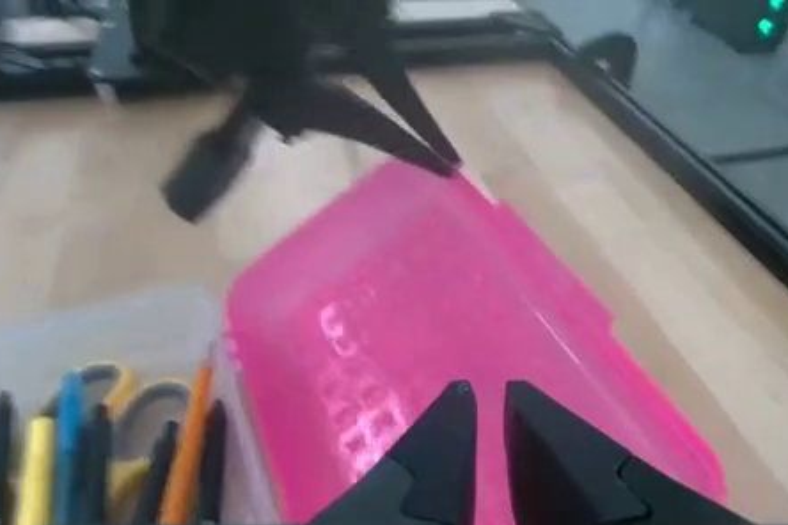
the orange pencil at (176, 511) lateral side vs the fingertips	left
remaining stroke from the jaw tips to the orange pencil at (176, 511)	0.088m
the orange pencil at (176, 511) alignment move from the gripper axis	left: 0.114m, down: 0.094m
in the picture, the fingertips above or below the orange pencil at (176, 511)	above
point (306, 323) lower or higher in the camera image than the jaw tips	higher
